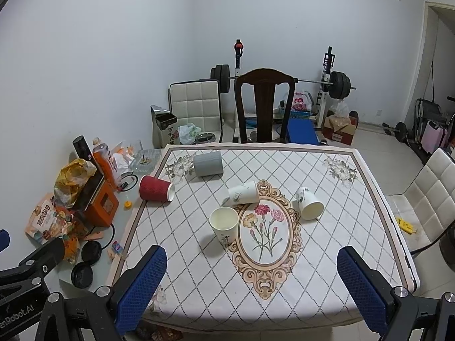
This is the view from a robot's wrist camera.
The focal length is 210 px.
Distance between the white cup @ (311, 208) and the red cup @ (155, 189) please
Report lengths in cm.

49.8 cm

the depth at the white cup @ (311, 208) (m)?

0.593 m

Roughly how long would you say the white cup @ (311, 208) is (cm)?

10.4 cm

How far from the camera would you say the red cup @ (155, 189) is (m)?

0.628 m

